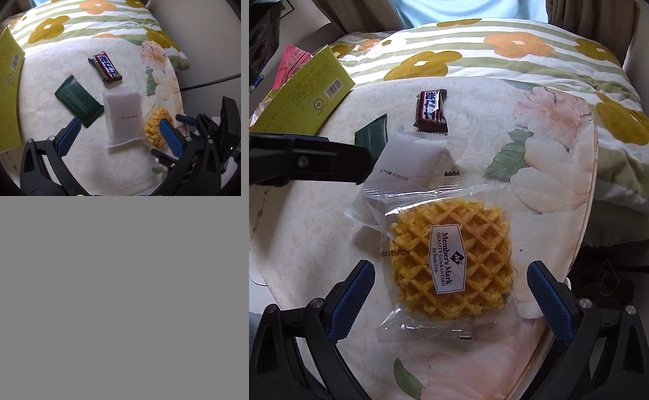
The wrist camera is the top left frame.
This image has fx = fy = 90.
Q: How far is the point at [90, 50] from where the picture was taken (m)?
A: Around 0.190 m.
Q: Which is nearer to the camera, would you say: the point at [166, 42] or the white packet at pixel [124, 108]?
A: The white packet at pixel [124, 108].
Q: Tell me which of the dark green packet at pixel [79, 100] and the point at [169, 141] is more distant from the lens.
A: The dark green packet at pixel [79, 100].
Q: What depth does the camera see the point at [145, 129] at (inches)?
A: Around 5.7 in.
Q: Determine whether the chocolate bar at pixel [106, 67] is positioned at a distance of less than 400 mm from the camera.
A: Yes.
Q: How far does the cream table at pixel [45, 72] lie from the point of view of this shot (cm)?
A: Around 15.1 cm.
